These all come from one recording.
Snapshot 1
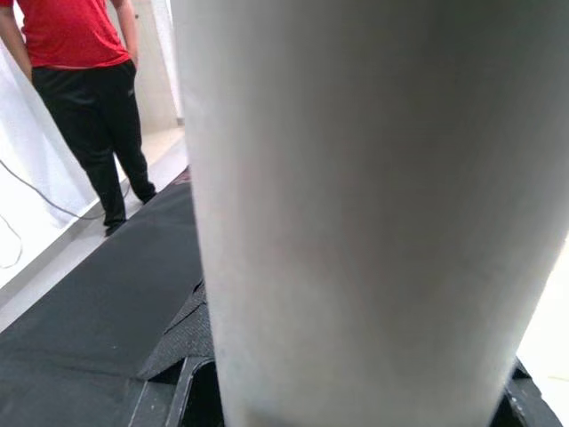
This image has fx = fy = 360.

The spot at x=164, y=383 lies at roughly 6.2 cm from the camera.
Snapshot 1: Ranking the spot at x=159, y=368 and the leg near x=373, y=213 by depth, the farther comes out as the spot at x=159, y=368.
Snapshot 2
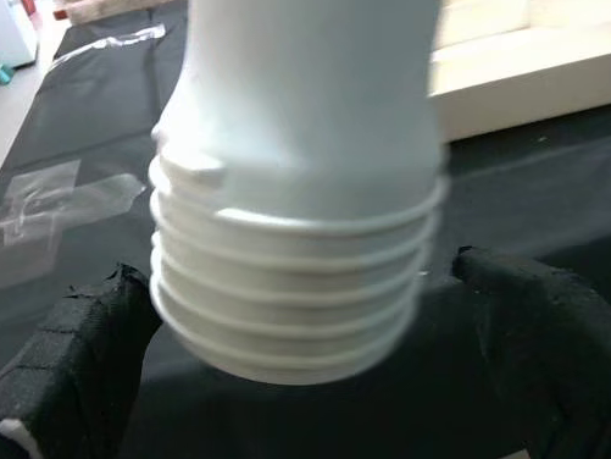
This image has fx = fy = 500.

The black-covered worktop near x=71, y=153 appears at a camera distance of 42.3 cm.
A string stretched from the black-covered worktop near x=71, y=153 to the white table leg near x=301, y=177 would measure 41.3 cm.
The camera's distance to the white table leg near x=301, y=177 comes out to 7.0 cm.
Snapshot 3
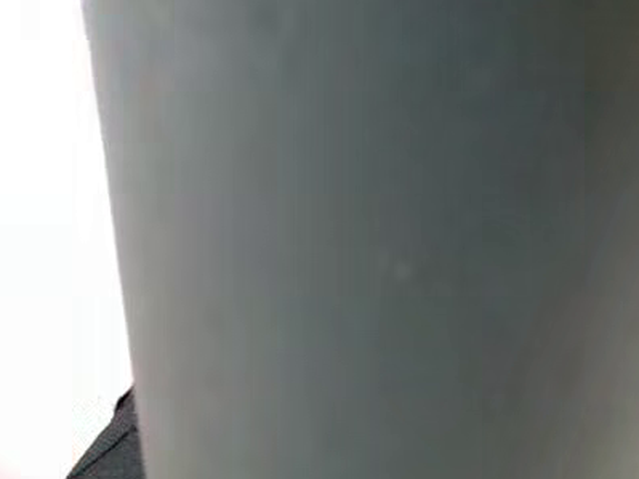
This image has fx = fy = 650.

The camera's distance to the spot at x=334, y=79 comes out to 3.8 cm.
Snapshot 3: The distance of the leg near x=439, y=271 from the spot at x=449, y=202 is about 0.5 cm.
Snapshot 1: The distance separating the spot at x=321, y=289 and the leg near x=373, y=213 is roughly 1.2 cm.
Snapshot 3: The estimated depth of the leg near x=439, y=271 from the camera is 4.2 cm.
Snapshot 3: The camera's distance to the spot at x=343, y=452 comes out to 4.8 cm.
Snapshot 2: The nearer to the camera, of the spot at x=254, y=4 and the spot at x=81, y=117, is the spot at x=254, y=4.
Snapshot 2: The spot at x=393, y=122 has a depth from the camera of 7.4 cm.
